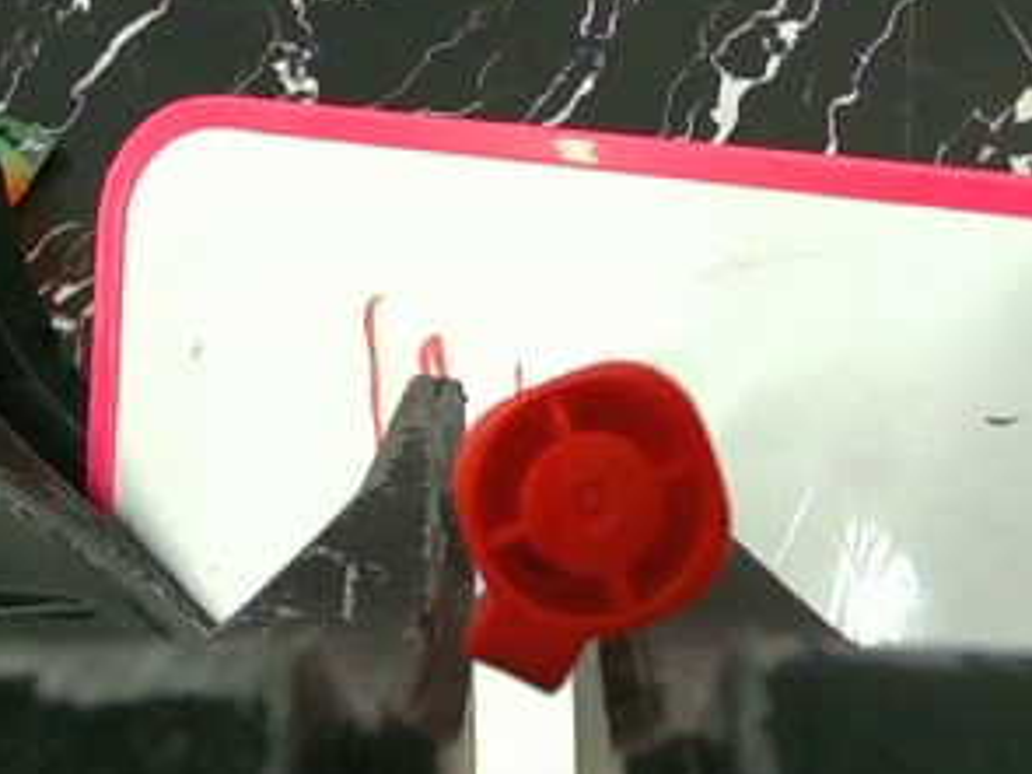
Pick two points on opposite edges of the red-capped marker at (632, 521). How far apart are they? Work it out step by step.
Real size ≈ 1.6 cm
Edge pixels: (466, 537), (724, 513)
Size in pixels = √((724 − 466)² + (537 − 513)²) = 259 px
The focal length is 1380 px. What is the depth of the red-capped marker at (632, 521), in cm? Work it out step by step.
Distance = focal length × real size ÷ size in pixels = 1380 × 1.6 ÷ 259 = 8.5 cm
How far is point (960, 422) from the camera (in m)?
0.20
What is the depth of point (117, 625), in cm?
24.4
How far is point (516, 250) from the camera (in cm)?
22.7
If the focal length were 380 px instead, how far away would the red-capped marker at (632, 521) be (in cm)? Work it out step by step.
Distance = focal length × real size ÷ size in pixels = 380 × 1.6 ÷ 259 = 2.3 cm
